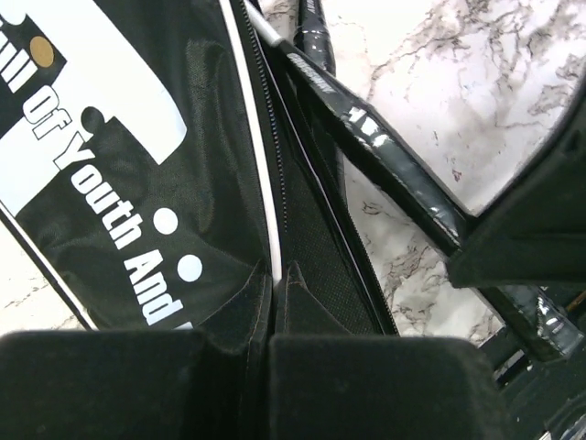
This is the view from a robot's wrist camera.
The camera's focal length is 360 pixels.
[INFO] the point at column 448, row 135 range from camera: 10 inches
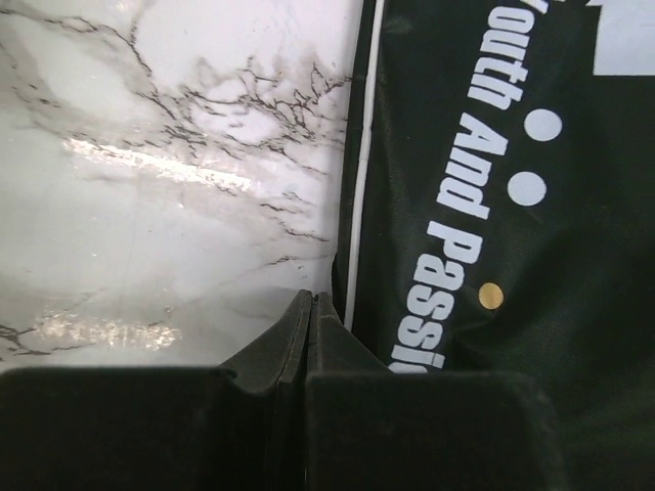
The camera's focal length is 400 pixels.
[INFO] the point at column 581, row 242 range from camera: 6 inches
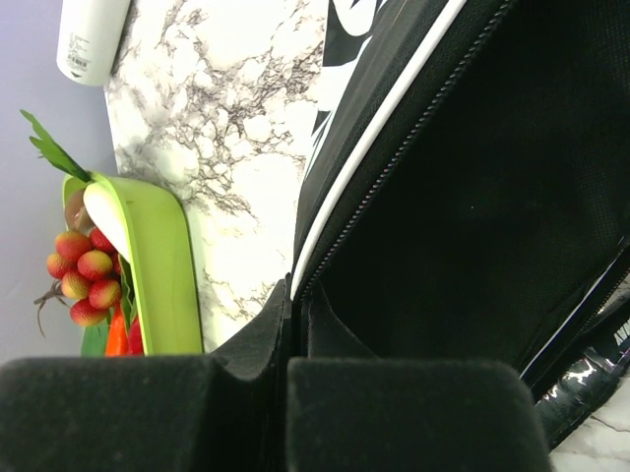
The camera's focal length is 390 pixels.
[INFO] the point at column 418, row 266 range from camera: 9 inches
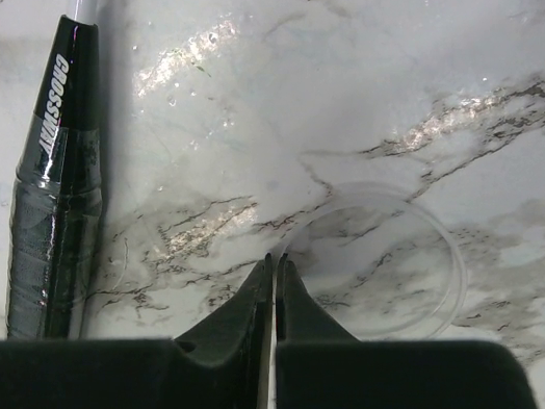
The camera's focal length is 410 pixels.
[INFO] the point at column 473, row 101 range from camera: 5 inches
